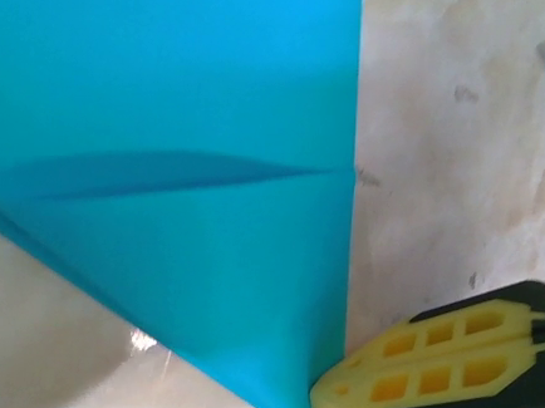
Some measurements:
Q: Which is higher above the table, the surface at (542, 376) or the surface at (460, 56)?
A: The surface at (542, 376).
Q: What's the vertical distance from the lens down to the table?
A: 10cm.
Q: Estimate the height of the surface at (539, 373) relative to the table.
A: 6cm.
